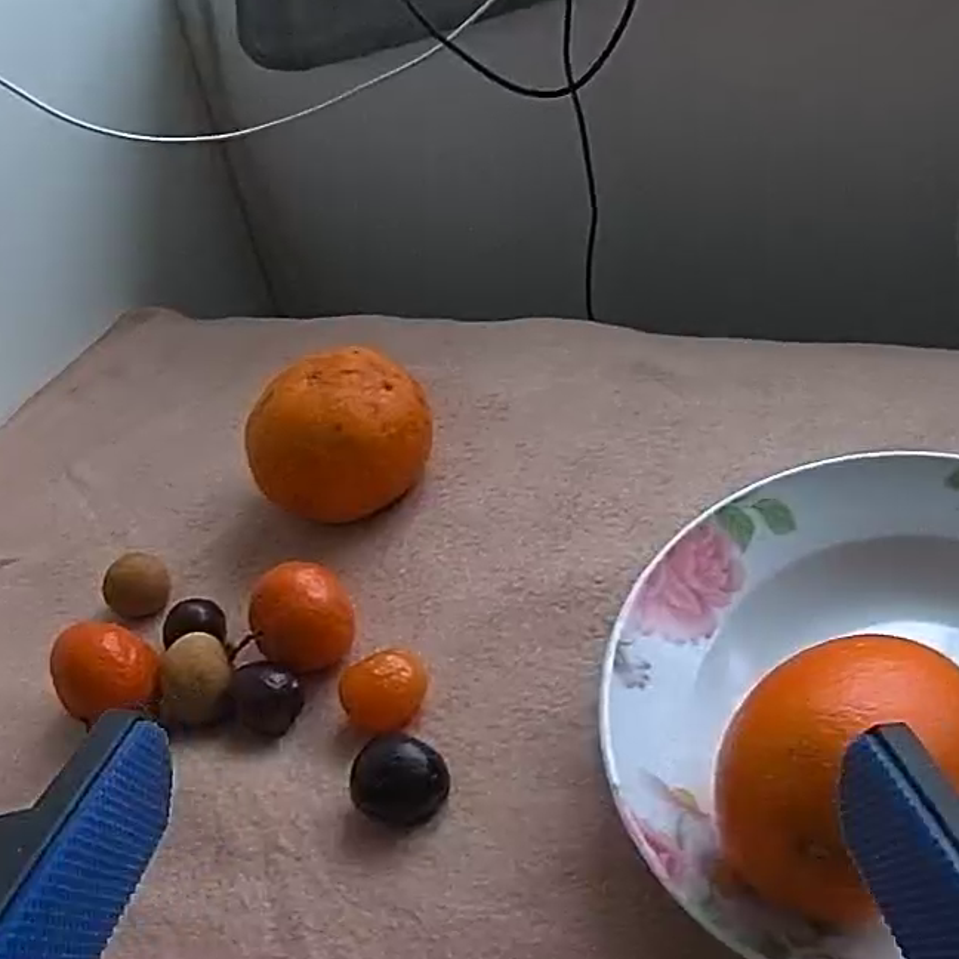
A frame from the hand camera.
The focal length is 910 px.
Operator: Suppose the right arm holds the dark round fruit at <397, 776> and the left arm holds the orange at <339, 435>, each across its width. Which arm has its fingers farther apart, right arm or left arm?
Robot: left arm
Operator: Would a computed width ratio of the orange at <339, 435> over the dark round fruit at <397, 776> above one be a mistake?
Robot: no
